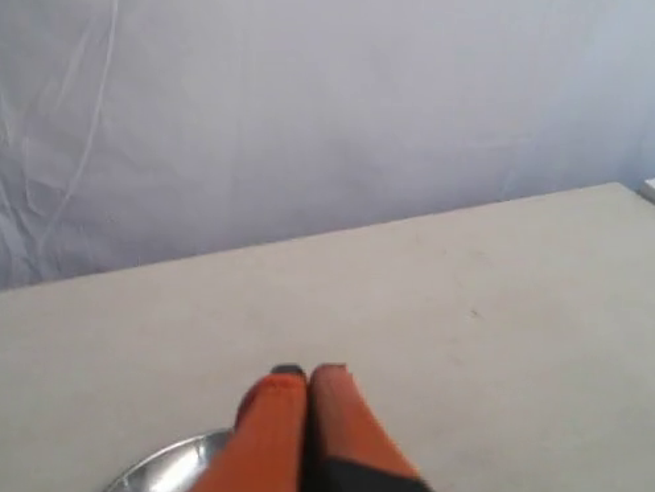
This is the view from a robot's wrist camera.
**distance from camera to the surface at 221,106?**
0.701 metres

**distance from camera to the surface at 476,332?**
0.655 metres

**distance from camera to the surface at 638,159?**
1.091 metres

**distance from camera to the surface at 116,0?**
0.585 metres

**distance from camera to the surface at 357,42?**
0.722 metres

